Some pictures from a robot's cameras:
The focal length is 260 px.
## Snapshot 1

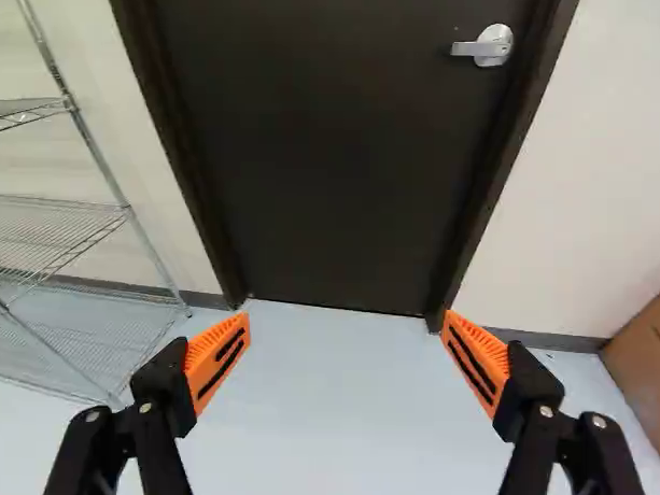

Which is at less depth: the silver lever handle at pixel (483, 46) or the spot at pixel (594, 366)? the silver lever handle at pixel (483, 46)
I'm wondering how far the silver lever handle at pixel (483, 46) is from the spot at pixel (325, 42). 13.9 inches
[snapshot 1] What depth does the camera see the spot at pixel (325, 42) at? 24.8 inches
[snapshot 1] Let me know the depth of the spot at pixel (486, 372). 4.9 inches
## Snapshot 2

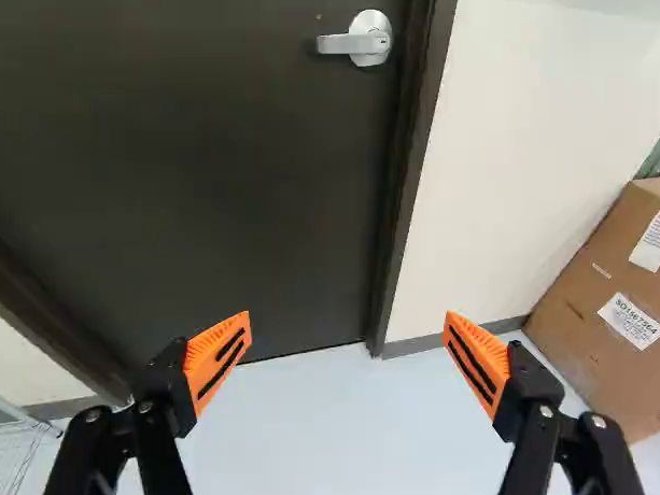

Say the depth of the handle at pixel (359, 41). 16.2 inches
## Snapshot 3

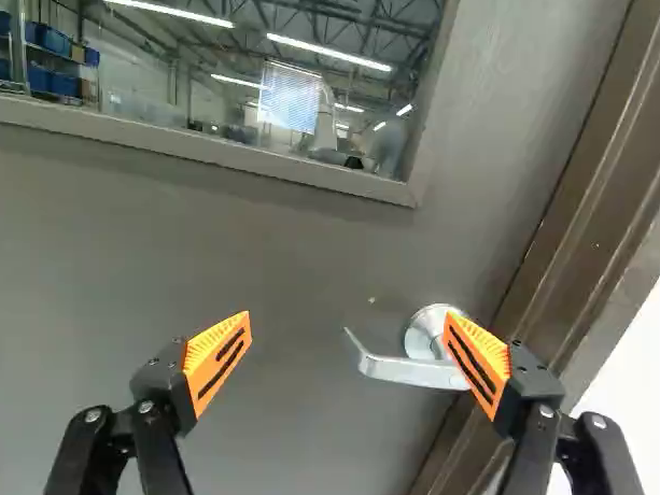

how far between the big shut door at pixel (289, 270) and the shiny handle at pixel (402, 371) 6.0 inches
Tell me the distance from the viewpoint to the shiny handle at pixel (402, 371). 9.3 inches
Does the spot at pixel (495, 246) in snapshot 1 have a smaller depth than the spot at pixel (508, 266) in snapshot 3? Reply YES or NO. NO
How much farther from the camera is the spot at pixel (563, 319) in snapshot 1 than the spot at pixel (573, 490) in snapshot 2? 32.9 inches
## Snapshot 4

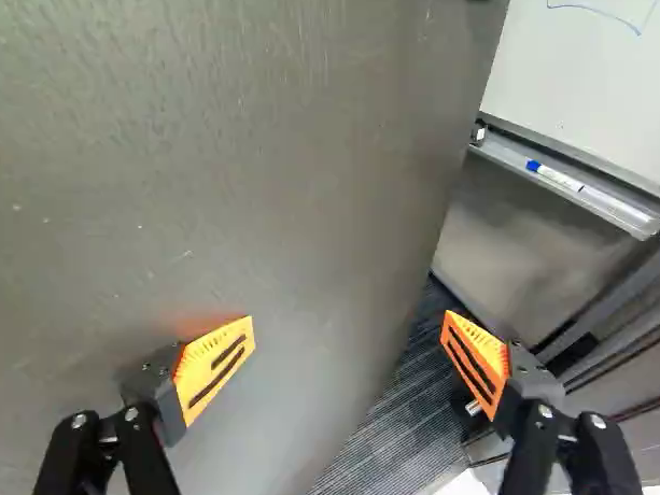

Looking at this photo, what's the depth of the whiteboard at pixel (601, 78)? 16.6 inches
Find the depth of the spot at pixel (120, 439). 3.7 inches
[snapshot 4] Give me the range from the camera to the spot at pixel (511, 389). 4.1 inches
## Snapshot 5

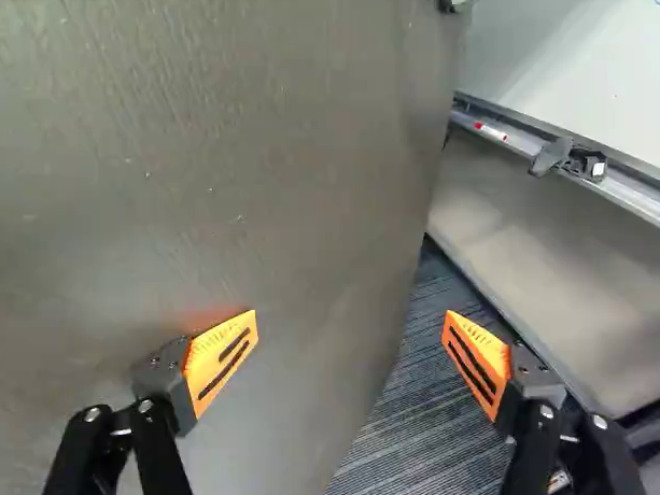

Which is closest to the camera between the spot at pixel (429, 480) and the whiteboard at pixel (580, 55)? the whiteboard at pixel (580, 55)
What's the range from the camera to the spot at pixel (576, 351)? 29.9 inches
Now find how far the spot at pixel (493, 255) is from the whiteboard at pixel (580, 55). 27.4 inches
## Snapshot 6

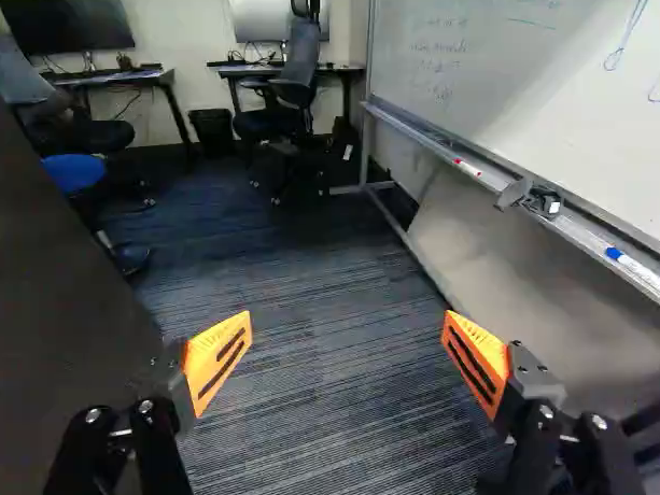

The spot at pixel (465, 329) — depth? 5.8 inches
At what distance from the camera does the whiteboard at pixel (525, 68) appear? 25.1 inches
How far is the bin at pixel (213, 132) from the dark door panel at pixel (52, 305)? 95.9 inches
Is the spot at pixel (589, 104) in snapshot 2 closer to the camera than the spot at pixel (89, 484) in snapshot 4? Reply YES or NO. NO
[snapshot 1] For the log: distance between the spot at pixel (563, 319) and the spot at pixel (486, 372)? 45.7 inches
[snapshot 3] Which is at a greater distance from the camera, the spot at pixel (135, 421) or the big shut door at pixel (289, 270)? the big shut door at pixel (289, 270)
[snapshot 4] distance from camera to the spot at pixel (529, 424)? 3.6 inches
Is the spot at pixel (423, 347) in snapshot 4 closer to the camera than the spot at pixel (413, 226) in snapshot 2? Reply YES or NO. NO
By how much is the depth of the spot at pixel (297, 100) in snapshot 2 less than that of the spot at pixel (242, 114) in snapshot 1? 10.5 inches
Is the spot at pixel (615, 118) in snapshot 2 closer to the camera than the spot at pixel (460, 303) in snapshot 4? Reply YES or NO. YES
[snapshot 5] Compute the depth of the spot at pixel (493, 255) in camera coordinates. 40.9 inches
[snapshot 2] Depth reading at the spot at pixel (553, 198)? 25.9 inches
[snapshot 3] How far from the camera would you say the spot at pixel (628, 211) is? 7.5 inches
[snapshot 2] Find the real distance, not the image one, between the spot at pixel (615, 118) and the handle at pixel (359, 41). 24.1 inches
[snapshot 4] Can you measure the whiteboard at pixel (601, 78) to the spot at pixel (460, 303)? 33.2 inches
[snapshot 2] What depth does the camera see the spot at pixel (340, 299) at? 33.5 inches
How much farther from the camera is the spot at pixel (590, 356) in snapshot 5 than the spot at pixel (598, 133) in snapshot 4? 10.6 inches
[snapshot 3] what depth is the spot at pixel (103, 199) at 10.2 inches
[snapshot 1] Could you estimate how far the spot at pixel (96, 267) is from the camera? 46.7 inches
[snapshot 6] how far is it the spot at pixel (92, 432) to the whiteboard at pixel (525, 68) 37.5 inches
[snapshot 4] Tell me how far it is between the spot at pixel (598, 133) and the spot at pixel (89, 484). 29.5 inches
